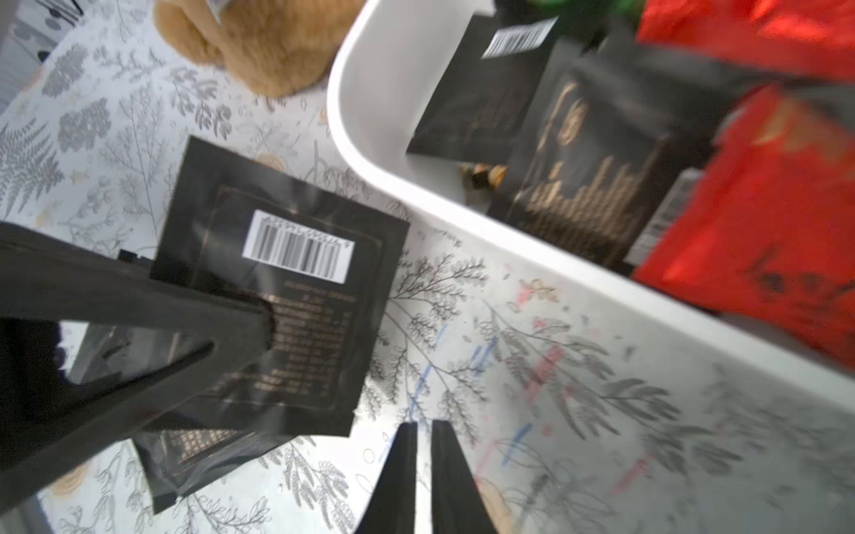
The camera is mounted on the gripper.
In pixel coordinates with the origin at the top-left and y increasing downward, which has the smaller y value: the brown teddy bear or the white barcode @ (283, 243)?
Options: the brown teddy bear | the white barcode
the brown teddy bear

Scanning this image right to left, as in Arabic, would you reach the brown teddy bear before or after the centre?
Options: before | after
after

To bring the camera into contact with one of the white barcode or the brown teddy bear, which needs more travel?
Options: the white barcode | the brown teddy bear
the brown teddy bear

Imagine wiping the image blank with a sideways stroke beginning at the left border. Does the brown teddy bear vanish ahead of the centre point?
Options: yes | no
yes

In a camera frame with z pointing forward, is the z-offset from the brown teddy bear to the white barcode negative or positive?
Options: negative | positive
negative

